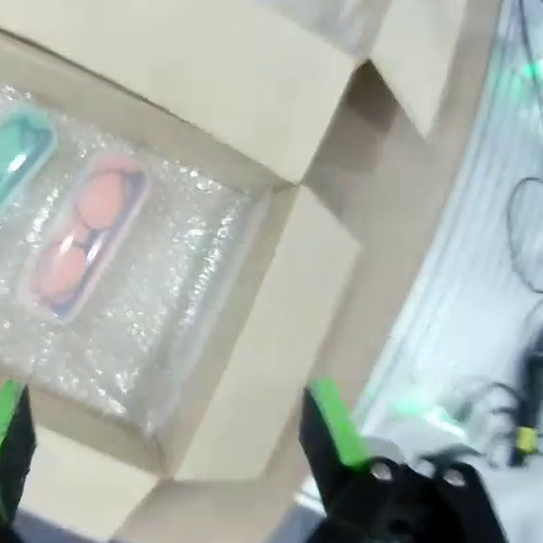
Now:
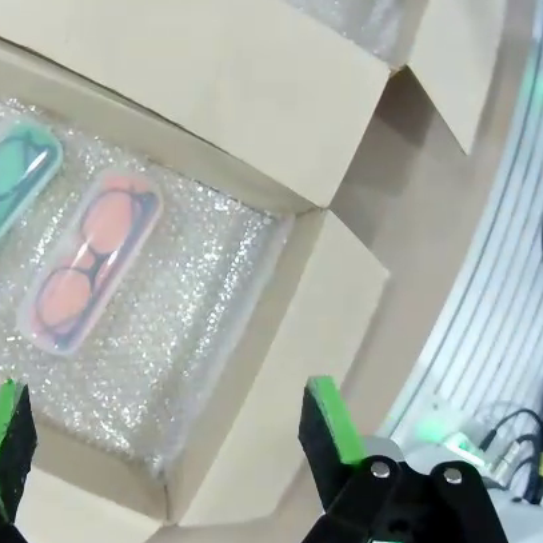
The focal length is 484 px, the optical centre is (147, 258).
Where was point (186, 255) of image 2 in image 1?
[172, 231]
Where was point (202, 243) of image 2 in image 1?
[186, 220]
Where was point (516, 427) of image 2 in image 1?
[492, 400]
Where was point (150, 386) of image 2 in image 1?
[141, 353]
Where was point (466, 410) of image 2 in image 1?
[442, 383]
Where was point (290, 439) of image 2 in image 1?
[272, 397]
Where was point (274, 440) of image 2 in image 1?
[258, 398]
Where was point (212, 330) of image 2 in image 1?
[197, 300]
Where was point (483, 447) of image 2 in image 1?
[462, 419]
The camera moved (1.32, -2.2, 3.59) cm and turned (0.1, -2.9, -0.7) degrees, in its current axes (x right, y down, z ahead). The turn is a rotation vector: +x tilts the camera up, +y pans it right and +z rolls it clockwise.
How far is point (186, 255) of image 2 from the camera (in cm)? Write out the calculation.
In image 1: (172, 231)
Lens distortion: small
Without the rotation = (172, 231) rotated by (-0.1, 2.9, 0.7) degrees = (197, 232)
Disparity in y = 232 - 255 = -23 px
Pixels from centre = 232 - 258 = -26 px
Depth = (focal length · move down - pixels from centre · move ahead) / disparity = (484 · (-2.2) - (-26) · 3.59) / (-23) = (-1064.8 - (-93.34)) / (-23) = -971.46 / (-23) = 42.2 cm
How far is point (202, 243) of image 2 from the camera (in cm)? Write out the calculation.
In image 1: (186, 220)
Lens distortion: small
Without the rotation = (186, 220) rotated by (-0.1, 2.9, 0.7) degrees = (211, 221)
Disparity in y = 221 - 243 = -22 px
Pixels from centre = 221 - 258 = -37 px
Depth = (focal length · move down - pixels from centre · move ahead) / disparity = (484 · (-2.2) - (-37) · 3.59) / (-22) = (-1064.8 - (-132.83)) / (-22) = -931.97 / (-22) = 42.4 cm
